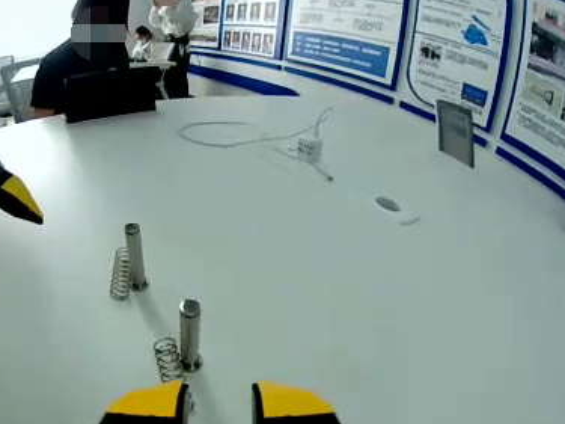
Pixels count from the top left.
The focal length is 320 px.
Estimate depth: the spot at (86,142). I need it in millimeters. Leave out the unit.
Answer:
489
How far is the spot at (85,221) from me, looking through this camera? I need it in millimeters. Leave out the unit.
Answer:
291
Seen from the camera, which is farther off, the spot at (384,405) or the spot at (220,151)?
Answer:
spot at (220,151)
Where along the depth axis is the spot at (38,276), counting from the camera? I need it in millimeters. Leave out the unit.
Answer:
209
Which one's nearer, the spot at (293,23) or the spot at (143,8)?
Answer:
spot at (293,23)
